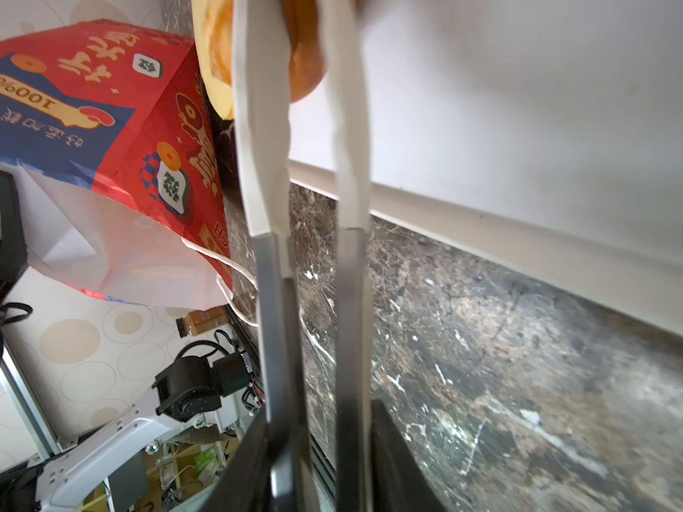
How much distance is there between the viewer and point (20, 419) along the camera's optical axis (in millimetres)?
584

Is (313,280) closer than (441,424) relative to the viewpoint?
No

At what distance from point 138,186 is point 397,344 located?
22.5 centimetres

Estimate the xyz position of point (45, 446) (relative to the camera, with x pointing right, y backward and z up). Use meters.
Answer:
(-0.673, -0.609, -0.406)

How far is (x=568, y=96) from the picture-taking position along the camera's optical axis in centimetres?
8.6

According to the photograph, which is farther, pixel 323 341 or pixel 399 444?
pixel 323 341

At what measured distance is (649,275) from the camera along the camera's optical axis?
0.266ft

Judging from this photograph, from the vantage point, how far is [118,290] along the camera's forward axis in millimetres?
295

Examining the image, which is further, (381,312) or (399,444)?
(381,312)

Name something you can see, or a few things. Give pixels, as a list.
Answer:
- bun [302,66]

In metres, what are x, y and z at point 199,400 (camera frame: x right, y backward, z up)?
(-0.228, -0.447, -0.218)

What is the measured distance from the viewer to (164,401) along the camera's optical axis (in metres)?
0.43

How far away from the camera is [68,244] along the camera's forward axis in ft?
0.87

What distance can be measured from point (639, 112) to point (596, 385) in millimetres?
79

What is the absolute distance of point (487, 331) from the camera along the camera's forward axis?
12.9 cm

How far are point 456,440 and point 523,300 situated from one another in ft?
0.29

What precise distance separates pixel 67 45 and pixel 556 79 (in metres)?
0.36

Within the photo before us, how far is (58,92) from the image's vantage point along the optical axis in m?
0.21
